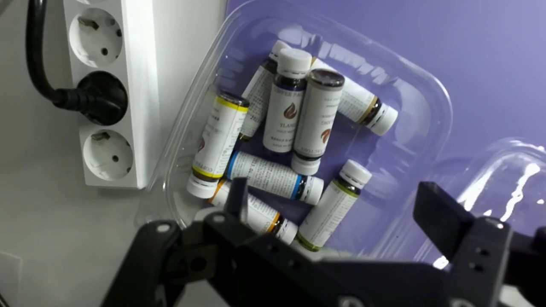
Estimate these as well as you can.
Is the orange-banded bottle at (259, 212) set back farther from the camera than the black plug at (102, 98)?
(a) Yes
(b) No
(a) Yes
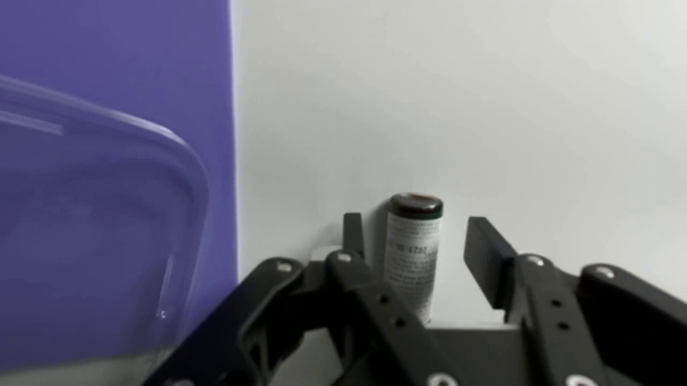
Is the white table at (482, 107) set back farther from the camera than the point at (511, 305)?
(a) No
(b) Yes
(b) Yes
